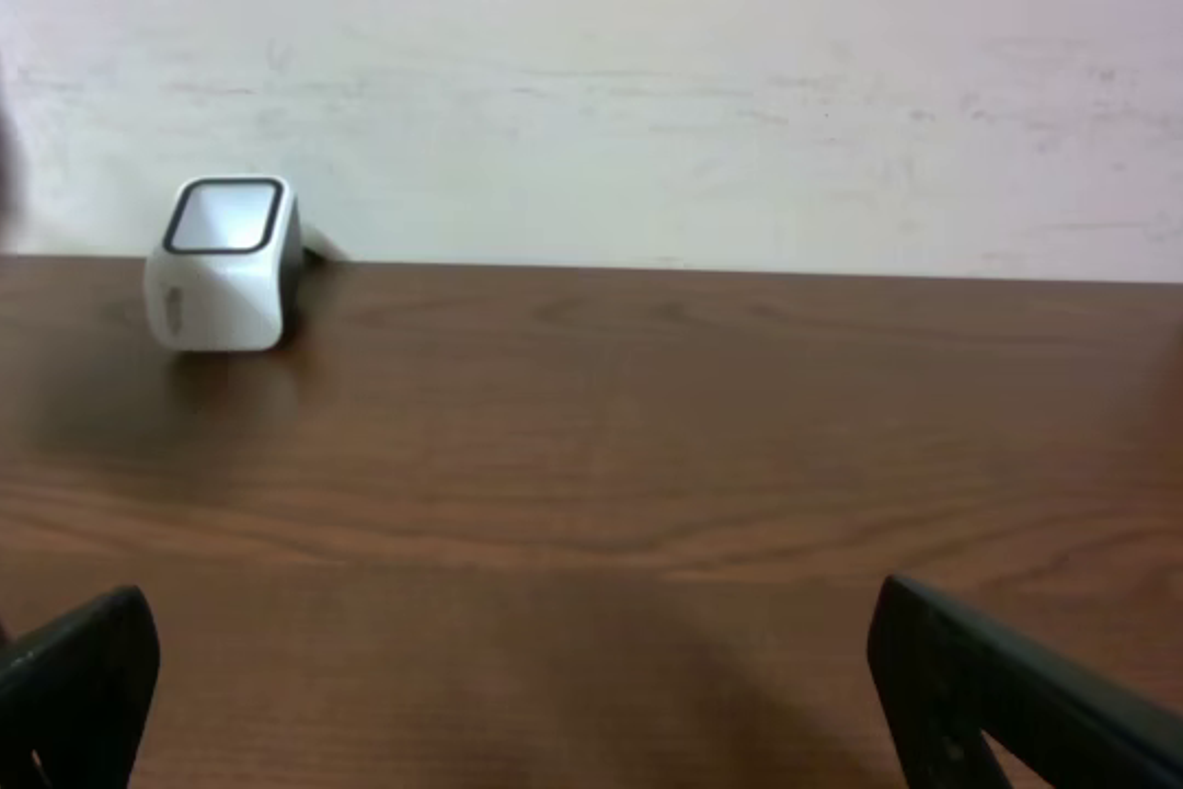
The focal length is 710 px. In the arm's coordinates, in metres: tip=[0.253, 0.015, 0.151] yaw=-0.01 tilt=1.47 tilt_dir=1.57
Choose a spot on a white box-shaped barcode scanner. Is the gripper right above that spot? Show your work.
White box-shaped barcode scanner: pixel (224, 270)
Going straight down, the gripper lands: below the picture
Error right in the picture ≈ -0.181 m
Error up in the picture ≈ 0.358 m
Picture right, in the arm's axes = (cos(yaw), sin(yaw)) = (cos(-0.01), sin(-0.01)) = (1.000, -0.010)
Picture up, in the arm's axes = (-sin(yaw), cos(yaw)) = (0.010, 1.000)
Move = error right × picture right + error up × picture up = -0.181 × (1.000, -0.010) + 0.358 × (0.010, 1.000) = (-0.177, 0.360) m
Goal = tip + move = (0.253, 0.015) + (-0.177, 0.360) = (0.076, 0.375) m
Length of the move = √((-0.177)² + 0.360²) = 0.401 m
Lined up (within 0.02 m)? 0.401 ≥ 0.02, so no
